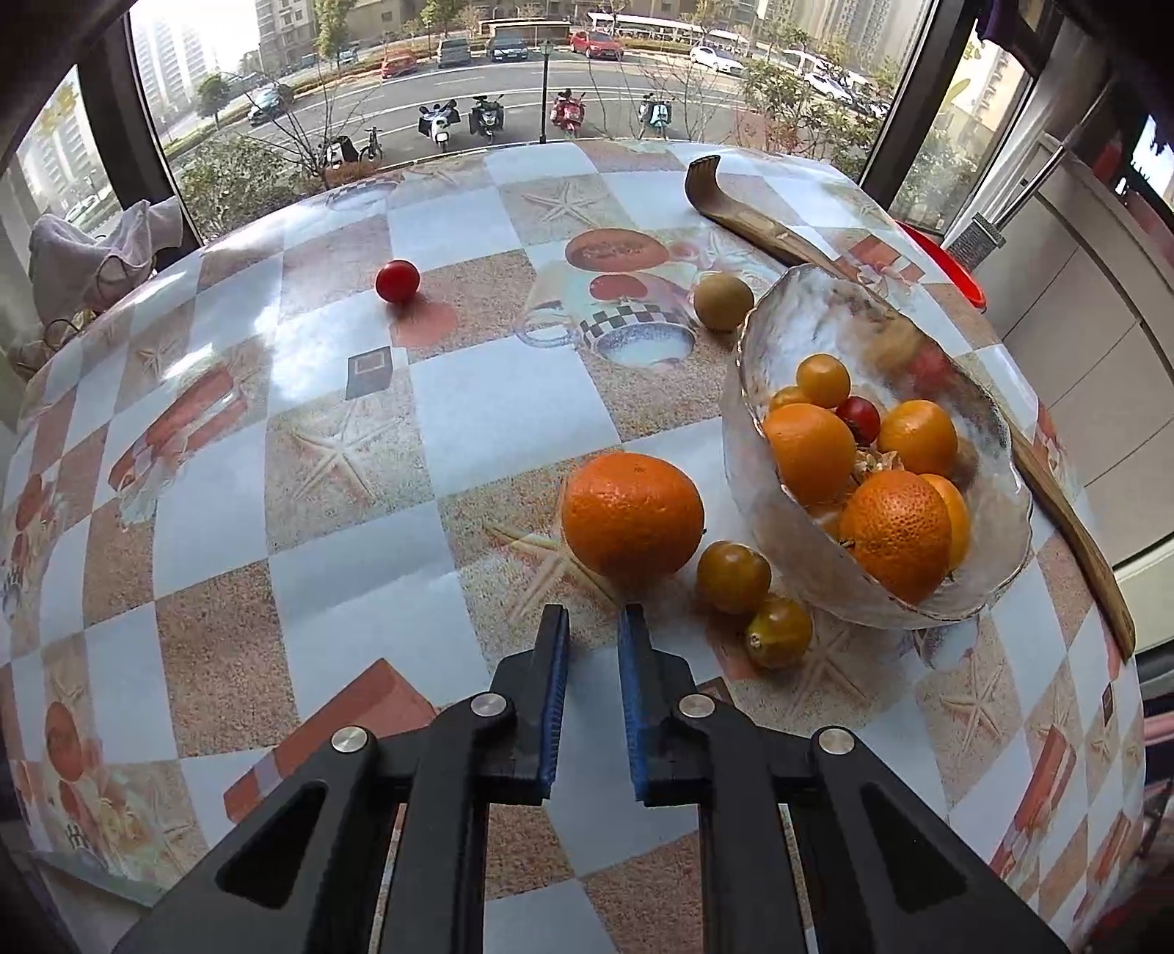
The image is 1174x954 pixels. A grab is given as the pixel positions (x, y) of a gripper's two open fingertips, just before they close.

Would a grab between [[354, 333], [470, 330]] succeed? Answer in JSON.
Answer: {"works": false, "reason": "misses"}

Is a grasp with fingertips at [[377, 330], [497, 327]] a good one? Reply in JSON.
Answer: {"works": false, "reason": "misses"}

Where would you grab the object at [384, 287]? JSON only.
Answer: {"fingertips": [[351, 293], [455, 287]]}

